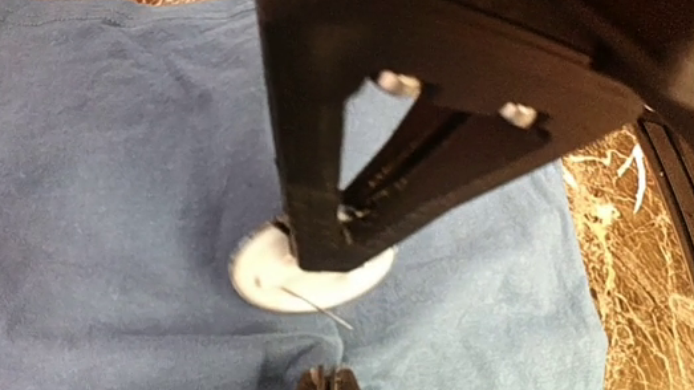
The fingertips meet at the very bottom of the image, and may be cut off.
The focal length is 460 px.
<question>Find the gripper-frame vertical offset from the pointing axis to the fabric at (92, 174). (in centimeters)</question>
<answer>Up 2 centimeters</answer>
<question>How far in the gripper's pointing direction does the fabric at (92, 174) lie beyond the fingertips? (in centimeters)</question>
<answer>About 6 centimeters</answer>
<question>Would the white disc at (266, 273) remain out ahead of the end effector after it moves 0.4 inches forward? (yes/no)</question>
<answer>Yes</answer>
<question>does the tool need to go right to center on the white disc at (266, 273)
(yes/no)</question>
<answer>No</answer>
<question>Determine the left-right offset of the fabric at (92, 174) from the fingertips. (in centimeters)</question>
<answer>Left 8 centimeters</answer>
